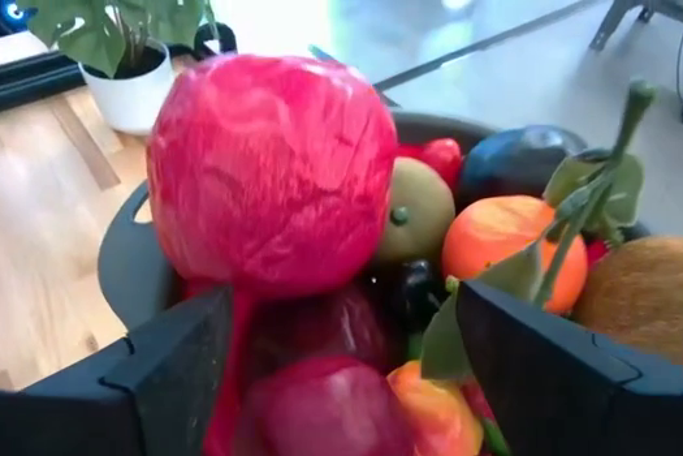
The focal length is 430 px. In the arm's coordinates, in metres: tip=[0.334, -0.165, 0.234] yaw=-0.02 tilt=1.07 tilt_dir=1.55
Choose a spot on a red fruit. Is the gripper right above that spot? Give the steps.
Red fruit: pixel (321, 422)
Spot straight below the gripper: (347, 361)
Error right in the image ~ -0.008 m
Error up in the image ~ -0.027 m
Image right, in the arm's axes = (cos(yaw), sin(yaw)) = (cos(-0.02), sin(-0.02)) = (1.000, -0.020)
Image up, in the arm's axes = (-sin(yaw), cos(yaw)) = (0.020, 1.000)
Move = error right * image right + error up * image up = -0.008 * (1.000, -0.020) + (-0.027) * (0.020, 1.000) = (-0.009, -0.027) m
Goal = tip + move = (0.334, -0.165) + (-0.009, -0.027) = (0.325, -0.192) m
Distance to move = sqrt((-0.009)**2 + (-0.027)**2) = 0.028 m
Lined up (within 0.02 m)? 0.028 >= 0.02, so no
